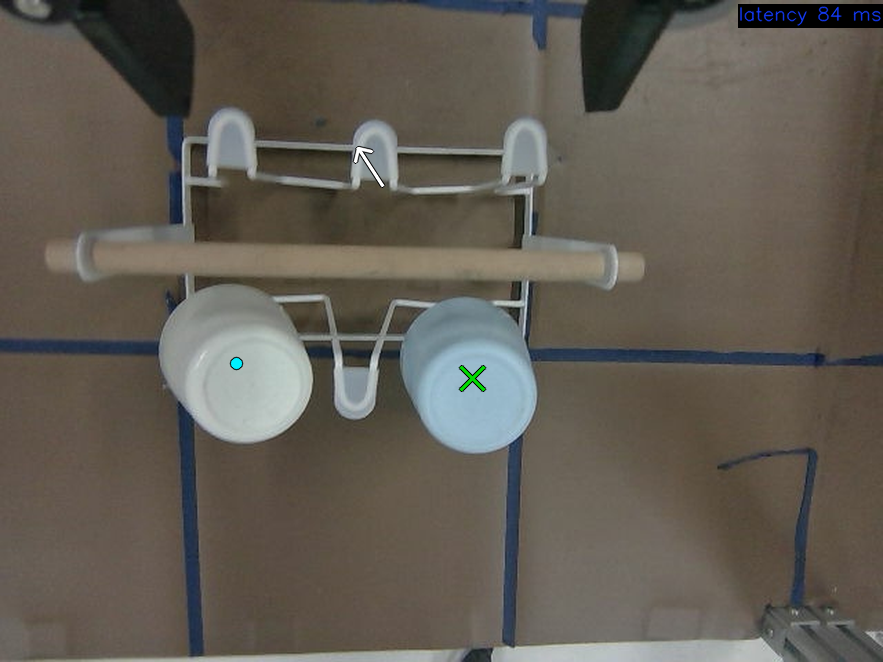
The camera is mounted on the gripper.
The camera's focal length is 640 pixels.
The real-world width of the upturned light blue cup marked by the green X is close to 61 millimeters.
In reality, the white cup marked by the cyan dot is 63 millimeters wide.
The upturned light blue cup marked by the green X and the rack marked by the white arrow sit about 117 millimeters from each other.
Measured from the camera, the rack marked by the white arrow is 279 millimeters away.
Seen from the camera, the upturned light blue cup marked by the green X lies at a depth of 303 millimeters.
